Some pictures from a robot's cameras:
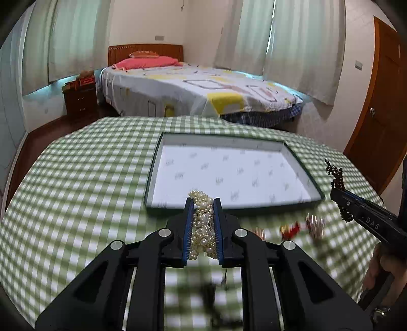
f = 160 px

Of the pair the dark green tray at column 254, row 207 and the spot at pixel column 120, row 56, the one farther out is the spot at pixel column 120, row 56.
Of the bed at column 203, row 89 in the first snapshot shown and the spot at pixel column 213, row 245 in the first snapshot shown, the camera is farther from the bed at column 203, row 89 in the first snapshot shown.
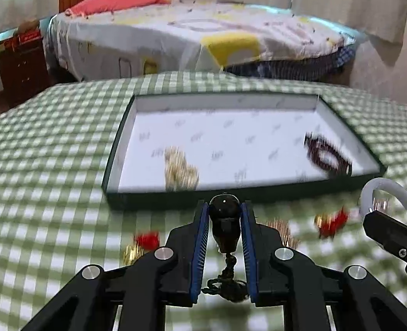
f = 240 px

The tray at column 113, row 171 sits 24.8cm from the camera.
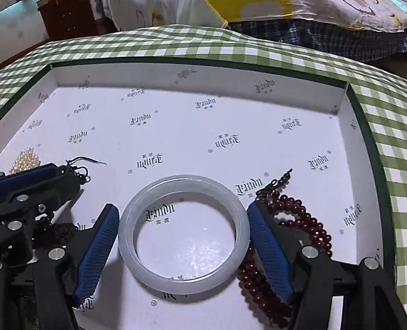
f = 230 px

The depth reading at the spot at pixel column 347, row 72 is 23.1cm.
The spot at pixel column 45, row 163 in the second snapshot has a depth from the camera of 28.3cm.
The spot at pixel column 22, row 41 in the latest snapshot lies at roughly 154.0cm from the camera.
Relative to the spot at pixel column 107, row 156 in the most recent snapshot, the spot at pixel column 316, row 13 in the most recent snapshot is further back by 26.2cm.
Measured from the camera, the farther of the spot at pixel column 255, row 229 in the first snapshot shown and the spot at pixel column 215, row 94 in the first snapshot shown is the spot at pixel column 215, row 94 in the first snapshot shown.
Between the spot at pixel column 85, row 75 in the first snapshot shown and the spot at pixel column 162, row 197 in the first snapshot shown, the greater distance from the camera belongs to the spot at pixel column 85, row 75 in the first snapshot shown.
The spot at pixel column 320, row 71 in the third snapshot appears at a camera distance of 22.9cm.
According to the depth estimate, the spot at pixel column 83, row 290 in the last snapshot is 6.2cm from the camera.
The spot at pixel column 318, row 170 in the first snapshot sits 37.6cm from the camera.
